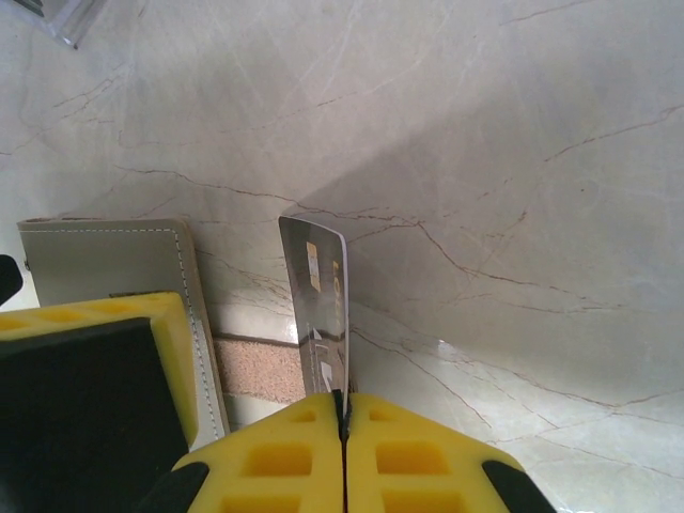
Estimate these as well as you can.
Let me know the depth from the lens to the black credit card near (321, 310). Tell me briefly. About 11.4 centimetres.
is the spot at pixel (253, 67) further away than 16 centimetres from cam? no
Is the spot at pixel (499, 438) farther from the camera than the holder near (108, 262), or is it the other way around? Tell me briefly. Probably the holder near (108, 262).
